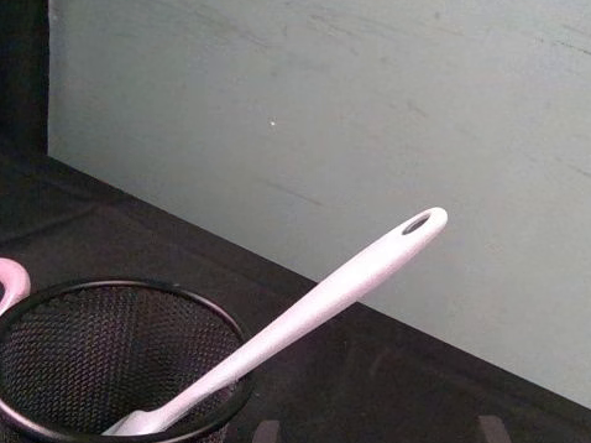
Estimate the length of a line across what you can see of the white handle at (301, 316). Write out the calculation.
Real size: about 12.9 cm
Edge pixels: (155, 421), (445, 214)
Size in the image = sqrt((445 - 155)^2 + (421 - 214)^2) = 356 px
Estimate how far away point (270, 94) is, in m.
0.726
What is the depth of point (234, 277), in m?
0.410
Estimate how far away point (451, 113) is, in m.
0.659
